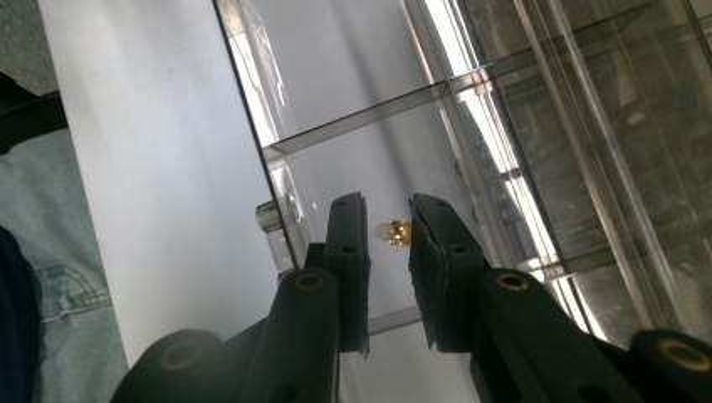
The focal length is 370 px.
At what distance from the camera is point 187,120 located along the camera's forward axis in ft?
0.71

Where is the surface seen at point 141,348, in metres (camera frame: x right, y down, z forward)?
(-0.125, 0.086, 0.212)

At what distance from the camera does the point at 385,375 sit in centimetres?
19.9

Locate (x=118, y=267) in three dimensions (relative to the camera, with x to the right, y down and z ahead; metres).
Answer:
(-0.141, 0.040, 0.216)

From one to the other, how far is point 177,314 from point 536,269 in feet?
0.66

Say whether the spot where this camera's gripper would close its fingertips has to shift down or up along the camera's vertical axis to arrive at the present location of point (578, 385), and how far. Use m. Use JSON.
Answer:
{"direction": "down", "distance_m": 0.018}

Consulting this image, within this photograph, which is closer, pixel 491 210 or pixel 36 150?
pixel 491 210

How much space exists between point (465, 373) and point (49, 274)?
0.32m

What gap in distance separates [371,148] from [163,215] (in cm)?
12.9

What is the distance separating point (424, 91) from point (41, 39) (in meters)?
1.14

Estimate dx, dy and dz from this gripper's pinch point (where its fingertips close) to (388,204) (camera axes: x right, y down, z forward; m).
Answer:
(0.010, -0.005, 0.092)

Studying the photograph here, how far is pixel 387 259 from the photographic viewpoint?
20.3 centimetres

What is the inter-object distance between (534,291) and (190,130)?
0.21 metres

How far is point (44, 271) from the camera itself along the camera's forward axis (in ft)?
0.96

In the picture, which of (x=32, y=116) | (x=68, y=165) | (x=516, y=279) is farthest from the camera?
(x=32, y=116)

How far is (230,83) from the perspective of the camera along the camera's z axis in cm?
21.7

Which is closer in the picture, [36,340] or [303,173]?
[303,173]

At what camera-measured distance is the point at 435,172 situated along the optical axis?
203mm

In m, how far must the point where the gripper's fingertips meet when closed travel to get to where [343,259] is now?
0.04

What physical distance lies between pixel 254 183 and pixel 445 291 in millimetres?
159

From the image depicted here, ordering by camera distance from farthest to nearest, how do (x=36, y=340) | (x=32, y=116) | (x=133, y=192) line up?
(x=32, y=116) > (x=36, y=340) > (x=133, y=192)

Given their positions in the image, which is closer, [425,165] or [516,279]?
[516,279]

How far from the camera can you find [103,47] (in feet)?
0.74

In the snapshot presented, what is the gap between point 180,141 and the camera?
217 millimetres

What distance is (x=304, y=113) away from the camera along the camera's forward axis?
212mm

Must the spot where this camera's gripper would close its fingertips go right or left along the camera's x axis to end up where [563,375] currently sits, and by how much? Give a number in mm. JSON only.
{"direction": "right", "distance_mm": 20}

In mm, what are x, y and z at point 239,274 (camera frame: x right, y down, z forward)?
(-67, 42, 209)
